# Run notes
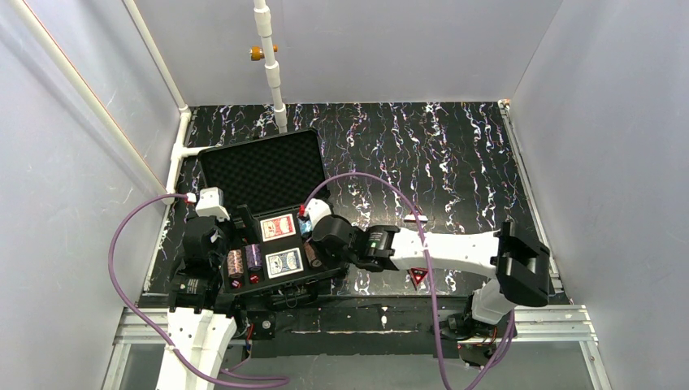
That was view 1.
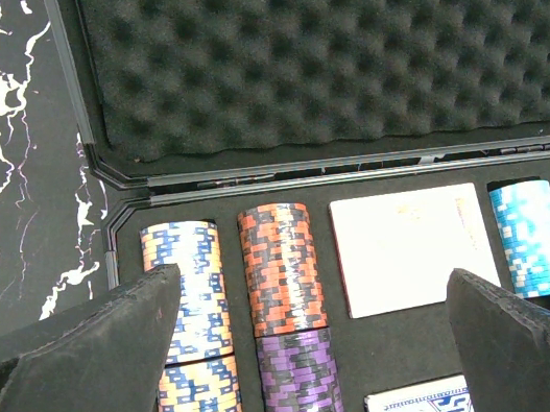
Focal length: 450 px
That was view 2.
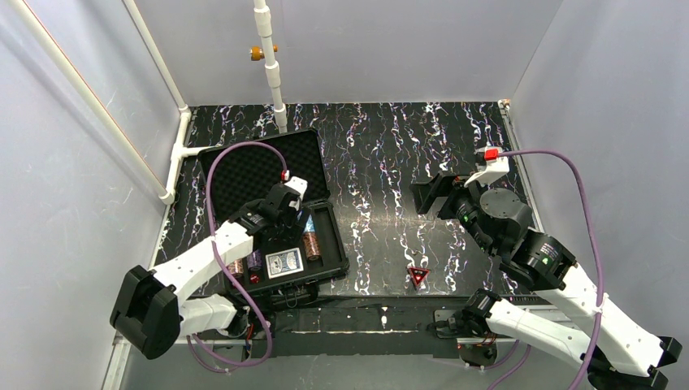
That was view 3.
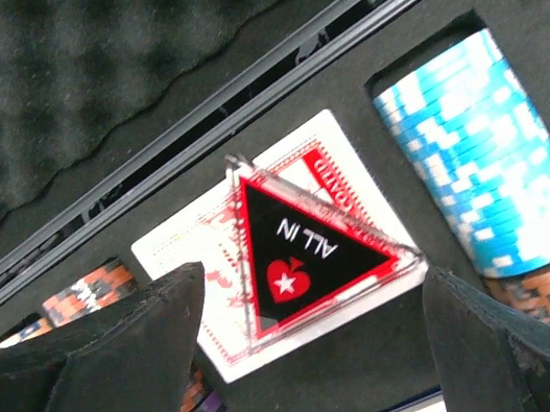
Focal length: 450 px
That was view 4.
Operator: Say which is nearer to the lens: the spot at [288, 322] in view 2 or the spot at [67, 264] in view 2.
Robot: The spot at [288, 322] in view 2
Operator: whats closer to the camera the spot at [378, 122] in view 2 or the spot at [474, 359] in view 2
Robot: The spot at [474, 359] in view 2
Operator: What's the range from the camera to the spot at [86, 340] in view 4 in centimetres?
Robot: ~8.6 cm
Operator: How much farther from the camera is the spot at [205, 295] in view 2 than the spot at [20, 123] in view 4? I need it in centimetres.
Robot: 5.6 cm
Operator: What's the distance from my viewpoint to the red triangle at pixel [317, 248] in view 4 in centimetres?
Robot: ~14.6 cm
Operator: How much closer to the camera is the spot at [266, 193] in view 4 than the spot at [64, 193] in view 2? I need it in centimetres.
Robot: 14.8 cm
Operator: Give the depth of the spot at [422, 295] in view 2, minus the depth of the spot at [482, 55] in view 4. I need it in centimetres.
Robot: 12.0 cm
